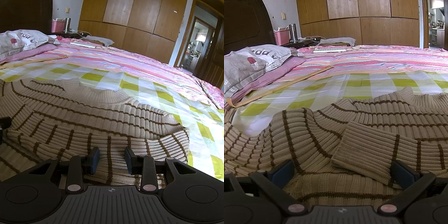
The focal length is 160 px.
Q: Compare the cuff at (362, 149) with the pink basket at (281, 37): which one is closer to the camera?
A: cuff
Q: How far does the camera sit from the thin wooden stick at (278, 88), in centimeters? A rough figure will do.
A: 44
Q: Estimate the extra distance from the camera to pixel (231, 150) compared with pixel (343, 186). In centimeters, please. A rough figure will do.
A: 7
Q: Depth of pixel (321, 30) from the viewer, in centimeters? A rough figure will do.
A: 200
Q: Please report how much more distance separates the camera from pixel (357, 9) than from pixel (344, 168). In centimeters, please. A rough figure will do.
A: 162
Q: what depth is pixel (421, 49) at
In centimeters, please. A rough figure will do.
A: 93
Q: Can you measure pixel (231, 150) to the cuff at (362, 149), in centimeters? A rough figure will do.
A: 19
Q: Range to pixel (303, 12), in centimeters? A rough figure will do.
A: 189
